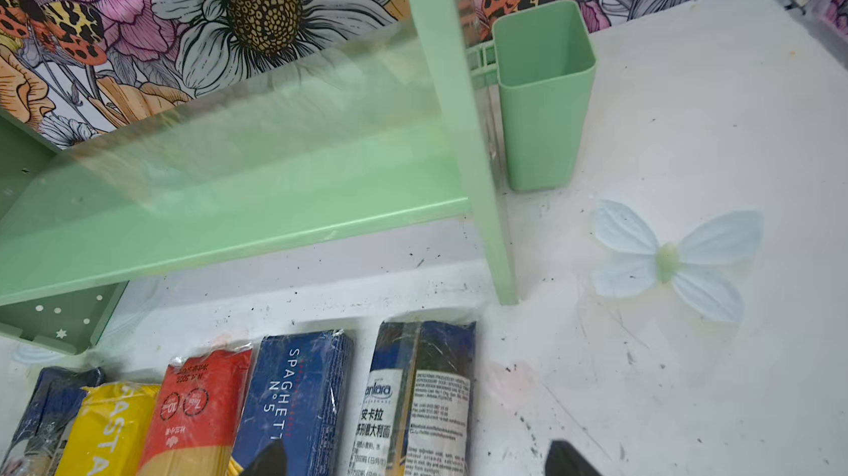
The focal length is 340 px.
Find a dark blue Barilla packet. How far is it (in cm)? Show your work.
Location: (293, 399)
Endpoints: (238, 428), (336, 444)
Apparent span = √((336 - 238)² + (444 - 428)²) = 99 px
Physical span ≈ 7.4 cm
Distance from the camera = focal length · physical span / apparent span = 340 · 7.4 / 99 = 25.4 cm
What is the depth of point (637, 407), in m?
0.203
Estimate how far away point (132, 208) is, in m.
0.269
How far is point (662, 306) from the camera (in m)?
0.224
